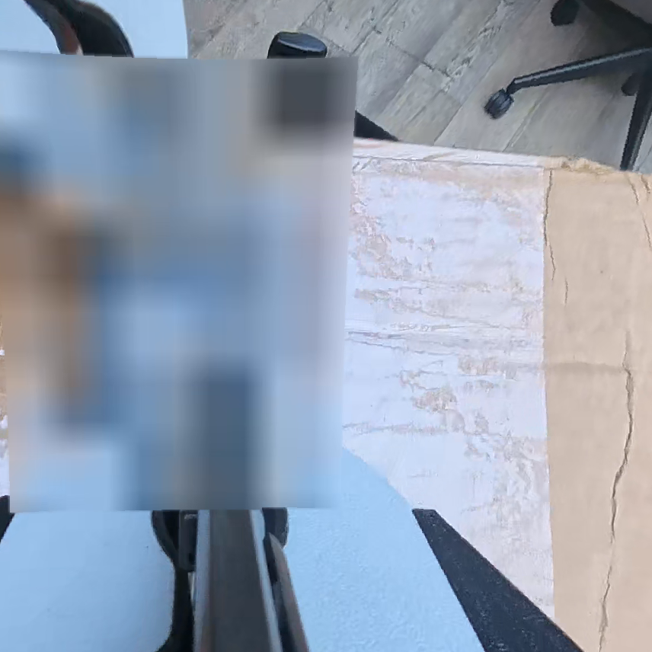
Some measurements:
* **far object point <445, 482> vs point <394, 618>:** point <445, 482>
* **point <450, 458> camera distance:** 180 millimetres
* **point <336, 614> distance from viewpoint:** 71 millimetres
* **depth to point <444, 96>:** 1934 millimetres
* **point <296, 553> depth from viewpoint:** 81 millimetres
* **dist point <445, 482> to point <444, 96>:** 1887 millimetres
